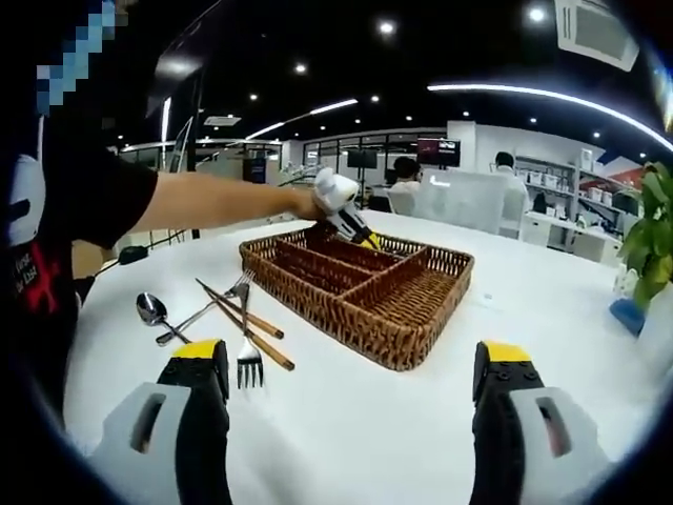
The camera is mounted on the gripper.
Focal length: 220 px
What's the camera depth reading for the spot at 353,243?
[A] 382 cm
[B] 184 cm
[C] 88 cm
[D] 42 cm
D
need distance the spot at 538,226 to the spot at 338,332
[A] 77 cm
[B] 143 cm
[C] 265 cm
C
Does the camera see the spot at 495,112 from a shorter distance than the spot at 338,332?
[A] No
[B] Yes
A
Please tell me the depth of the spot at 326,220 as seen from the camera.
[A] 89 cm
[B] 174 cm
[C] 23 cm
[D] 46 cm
D
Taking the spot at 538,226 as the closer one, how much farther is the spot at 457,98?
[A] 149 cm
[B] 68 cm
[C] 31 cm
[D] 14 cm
A
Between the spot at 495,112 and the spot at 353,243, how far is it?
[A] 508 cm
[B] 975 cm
A
